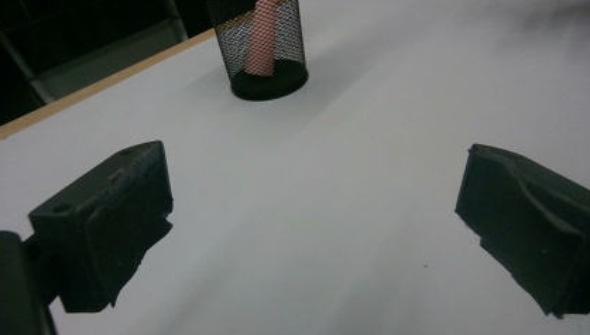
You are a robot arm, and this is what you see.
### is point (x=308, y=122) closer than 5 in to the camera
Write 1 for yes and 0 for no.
0

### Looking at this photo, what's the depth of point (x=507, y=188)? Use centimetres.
6.9 cm

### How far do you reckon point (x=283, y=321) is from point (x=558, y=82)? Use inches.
11.5 in

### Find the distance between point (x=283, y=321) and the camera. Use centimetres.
14.2 cm

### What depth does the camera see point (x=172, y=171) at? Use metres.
0.238 m

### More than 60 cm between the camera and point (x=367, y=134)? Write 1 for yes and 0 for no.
0

